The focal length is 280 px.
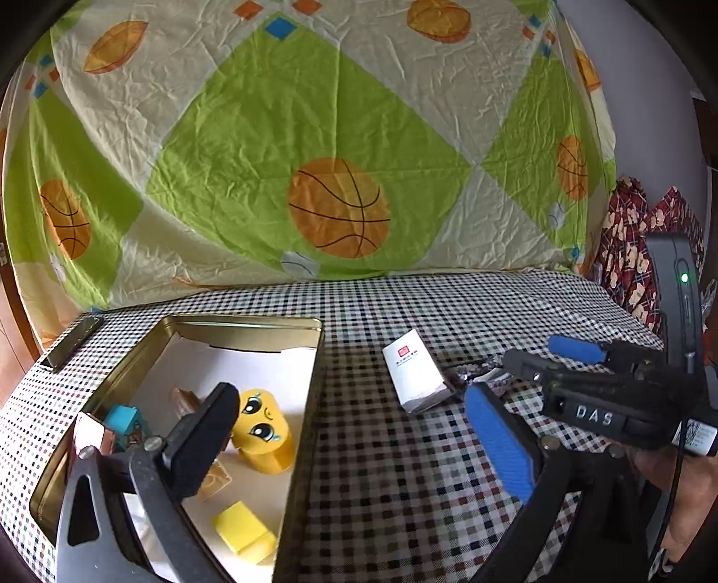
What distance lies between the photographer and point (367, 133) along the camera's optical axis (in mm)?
339

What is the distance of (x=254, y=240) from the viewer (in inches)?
15.53

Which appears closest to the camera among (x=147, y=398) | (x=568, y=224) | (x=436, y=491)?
(x=436, y=491)

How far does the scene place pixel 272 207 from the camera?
0.366 meters

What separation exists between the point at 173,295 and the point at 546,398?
1.696ft

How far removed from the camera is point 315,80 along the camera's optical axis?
286 millimetres

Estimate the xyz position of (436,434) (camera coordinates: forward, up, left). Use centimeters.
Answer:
(20.0, -10.5, -7.0)

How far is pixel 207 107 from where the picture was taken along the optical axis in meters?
0.269

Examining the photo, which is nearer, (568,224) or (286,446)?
(286,446)

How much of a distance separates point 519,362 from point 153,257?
508 mm

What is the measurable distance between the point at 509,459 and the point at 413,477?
0.123 meters

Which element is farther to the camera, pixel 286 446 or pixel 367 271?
pixel 367 271

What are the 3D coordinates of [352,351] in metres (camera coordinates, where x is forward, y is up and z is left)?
(0.305, -0.050, -0.002)

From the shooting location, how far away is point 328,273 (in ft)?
1.490

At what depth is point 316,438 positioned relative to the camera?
0.650ft

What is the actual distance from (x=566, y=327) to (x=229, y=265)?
54.8 cm

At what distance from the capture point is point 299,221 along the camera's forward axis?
0.383 metres

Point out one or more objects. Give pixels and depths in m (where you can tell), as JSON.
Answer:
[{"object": "tin", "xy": [310, 403]}, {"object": "yellow toy", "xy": [265, 430], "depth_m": 0.165}]
